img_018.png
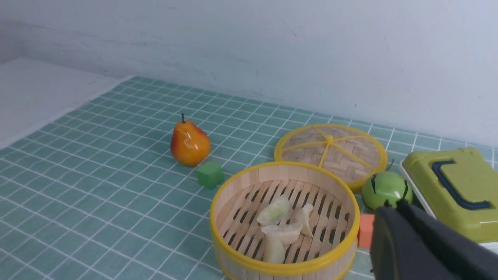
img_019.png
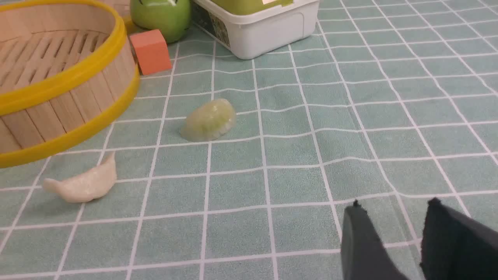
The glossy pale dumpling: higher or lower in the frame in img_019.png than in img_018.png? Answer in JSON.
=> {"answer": "higher"}
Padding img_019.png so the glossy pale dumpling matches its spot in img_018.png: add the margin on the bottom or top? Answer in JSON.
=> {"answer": "top"}
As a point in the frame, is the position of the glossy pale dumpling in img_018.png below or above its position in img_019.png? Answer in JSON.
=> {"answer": "below"}
